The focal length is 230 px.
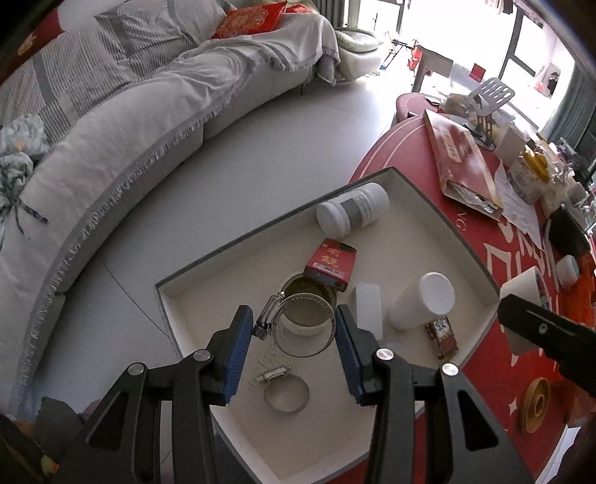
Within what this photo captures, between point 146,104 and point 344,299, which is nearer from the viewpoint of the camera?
point 344,299

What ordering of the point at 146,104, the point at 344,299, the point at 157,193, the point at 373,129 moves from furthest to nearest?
the point at 373,129
the point at 157,193
the point at 146,104
the point at 344,299

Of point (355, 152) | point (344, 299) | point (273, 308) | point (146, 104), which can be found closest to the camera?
point (273, 308)

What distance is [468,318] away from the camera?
183 mm

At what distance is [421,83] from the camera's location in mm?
1229

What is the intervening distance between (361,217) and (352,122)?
47.27 inches

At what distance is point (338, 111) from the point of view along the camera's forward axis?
1.169 metres

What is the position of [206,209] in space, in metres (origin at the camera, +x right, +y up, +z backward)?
(-0.319, 0.168, -0.795)

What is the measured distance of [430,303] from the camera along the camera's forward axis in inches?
5.13

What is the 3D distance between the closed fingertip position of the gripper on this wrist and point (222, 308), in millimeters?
89

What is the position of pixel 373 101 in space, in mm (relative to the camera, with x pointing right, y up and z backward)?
(573, 1083, -1288)

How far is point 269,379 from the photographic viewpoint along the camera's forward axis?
0.155 m

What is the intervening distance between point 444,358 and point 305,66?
1.270 m

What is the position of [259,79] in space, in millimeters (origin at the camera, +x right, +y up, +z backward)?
(-135, 729, -745)

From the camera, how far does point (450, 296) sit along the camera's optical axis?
13.3 centimetres

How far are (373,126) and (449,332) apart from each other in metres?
1.295

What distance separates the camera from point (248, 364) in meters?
0.170

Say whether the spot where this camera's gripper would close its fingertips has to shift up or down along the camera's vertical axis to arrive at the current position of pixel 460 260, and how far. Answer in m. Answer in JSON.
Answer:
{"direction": "up", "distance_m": 0.028}

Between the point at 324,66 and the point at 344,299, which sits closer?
the point at 344,299

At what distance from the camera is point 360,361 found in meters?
0.073

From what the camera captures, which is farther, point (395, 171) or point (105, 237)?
point (105, 237)

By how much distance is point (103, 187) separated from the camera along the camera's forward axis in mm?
439

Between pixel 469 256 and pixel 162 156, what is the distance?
2.551 feet

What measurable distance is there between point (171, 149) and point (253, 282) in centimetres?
64.1

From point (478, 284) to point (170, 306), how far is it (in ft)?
1.029

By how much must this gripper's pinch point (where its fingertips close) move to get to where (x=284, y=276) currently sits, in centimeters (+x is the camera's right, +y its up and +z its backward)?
(-0.7, 1.5, -7.7)

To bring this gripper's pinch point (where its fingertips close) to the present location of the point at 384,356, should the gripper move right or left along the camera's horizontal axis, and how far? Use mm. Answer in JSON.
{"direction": "right", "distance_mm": 34}
